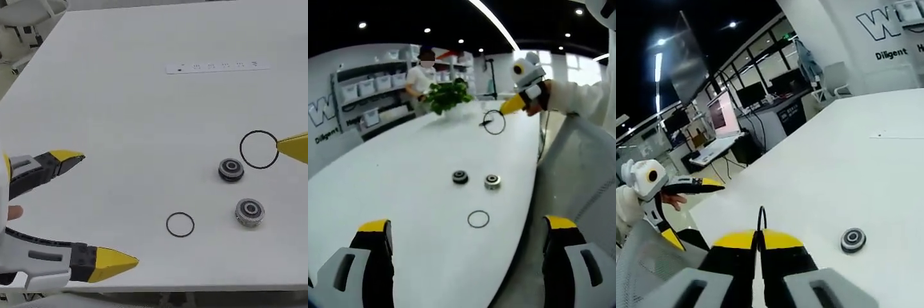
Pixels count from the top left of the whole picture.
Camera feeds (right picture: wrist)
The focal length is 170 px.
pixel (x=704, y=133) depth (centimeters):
443
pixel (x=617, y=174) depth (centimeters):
382
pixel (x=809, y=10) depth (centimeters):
181
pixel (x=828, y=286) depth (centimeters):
5
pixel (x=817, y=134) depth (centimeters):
73
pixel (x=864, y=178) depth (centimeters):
37
